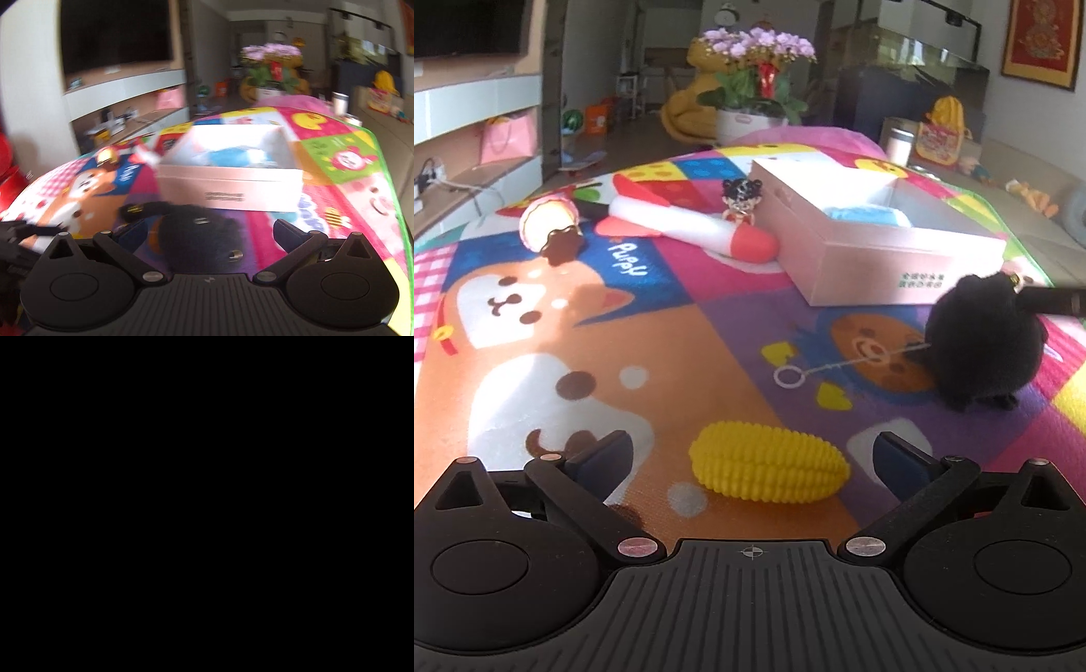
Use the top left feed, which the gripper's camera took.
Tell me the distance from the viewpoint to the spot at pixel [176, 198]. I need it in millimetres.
275 mm.
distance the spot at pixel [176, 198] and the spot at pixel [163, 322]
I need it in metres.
0.241 m.
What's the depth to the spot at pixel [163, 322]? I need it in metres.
0.037 m.
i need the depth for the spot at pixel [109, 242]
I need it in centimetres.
7.4 cm.
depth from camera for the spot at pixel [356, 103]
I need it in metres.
1.481 m.
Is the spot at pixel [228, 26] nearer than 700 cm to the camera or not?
Yes.
